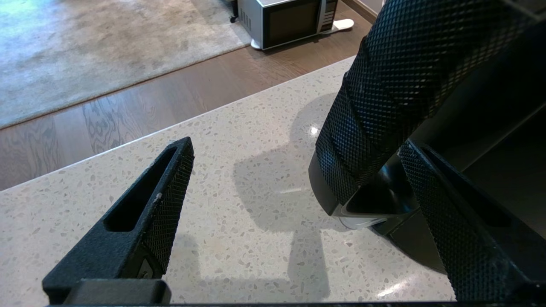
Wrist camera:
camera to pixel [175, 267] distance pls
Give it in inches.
7.4
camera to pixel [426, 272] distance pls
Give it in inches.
7.6
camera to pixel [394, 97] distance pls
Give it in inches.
3.2
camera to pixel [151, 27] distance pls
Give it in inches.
66.6
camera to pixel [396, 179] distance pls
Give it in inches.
6.4
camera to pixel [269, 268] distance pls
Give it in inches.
7.5
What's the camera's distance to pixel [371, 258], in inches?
7.7
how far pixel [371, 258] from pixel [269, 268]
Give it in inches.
2.9
